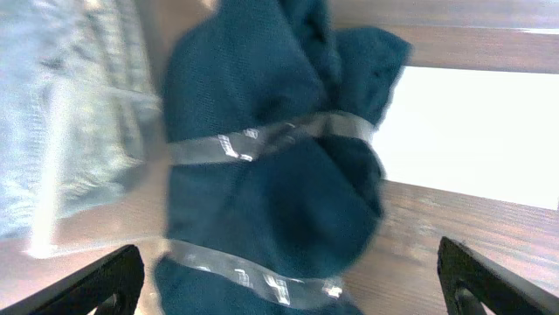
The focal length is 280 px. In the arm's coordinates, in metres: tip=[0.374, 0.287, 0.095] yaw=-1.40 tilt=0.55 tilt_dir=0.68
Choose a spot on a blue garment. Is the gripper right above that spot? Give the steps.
Blue garment: at (284, 209)
Spot straight below the gripper: (292, 244)
Error right in the image: about -0.005 m
Error up in the image: about 0.014 m
Image right, in the arm's axes = (cos(yaw), sin(yaw)) = (cos(-1.40), sin(-1.40)) = (0.170, -0.985)
Image up, in the arm's axes = (-sin(yaw), cos(yaw)) = (0.985, 0.170)
Move = error right * image right + error up * image up = -0.005 * (0.170, -0.985) + 0.014 * (0.985, 0.170) = (0.013, 0.007) m
Goal = tip + move = (0.374, 0.287) + (0.013, 0.007) = (0.387, 0.294) m
Length of the move = sqrt(0.013^2 + 0.007^2) = 0.015 m
Lined up (within 0.02 m)? 0.015 < 0.02, so yes
